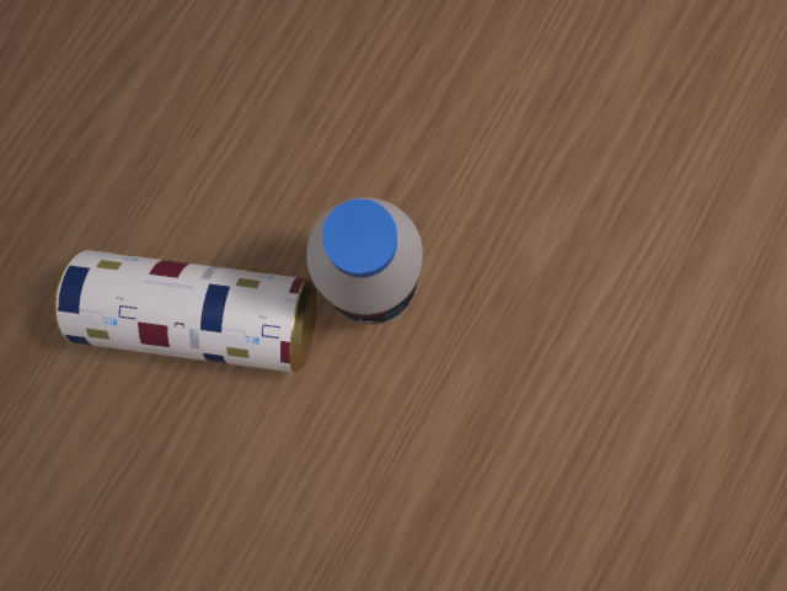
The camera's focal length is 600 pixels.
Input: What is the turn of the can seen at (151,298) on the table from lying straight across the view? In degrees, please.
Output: 8°
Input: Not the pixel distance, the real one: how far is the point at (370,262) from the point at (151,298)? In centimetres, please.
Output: 14.1 cm
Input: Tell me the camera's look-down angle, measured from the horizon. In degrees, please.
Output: 83°
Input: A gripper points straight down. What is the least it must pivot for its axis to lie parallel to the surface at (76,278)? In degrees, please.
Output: 73°
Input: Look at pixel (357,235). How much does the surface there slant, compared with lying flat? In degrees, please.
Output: 0°
